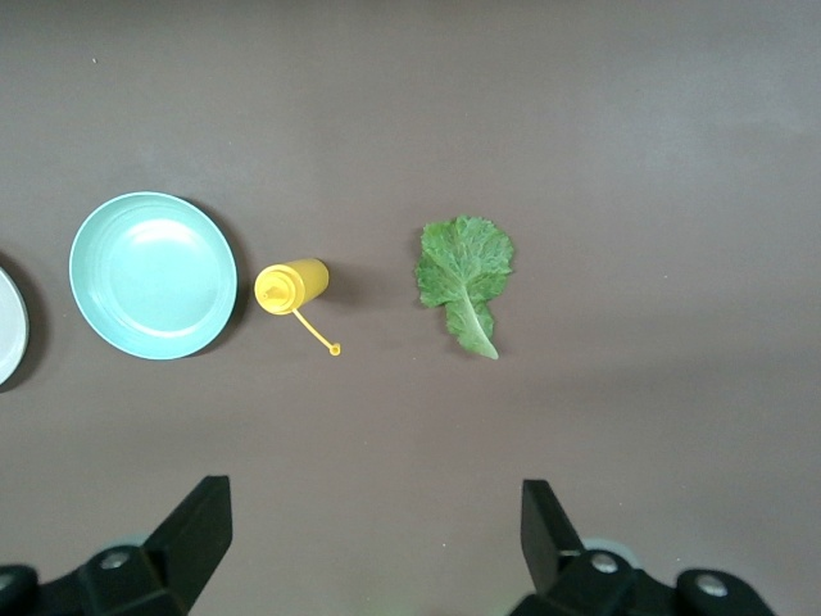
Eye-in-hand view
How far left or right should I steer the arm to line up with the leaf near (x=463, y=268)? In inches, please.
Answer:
3 inches to the right, roughly.
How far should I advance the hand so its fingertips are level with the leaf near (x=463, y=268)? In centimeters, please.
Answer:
About 43 centimeters along the axis.
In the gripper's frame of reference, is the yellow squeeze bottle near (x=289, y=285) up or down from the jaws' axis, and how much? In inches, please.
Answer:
Shift 2 inches up.
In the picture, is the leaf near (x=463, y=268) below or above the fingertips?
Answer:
In the picture, the leaf near (x=463, y=268) is above the fingertips.
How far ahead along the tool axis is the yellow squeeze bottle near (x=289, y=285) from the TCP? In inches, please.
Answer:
Around 12 inches to go.
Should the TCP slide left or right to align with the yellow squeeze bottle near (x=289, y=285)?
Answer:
Left.
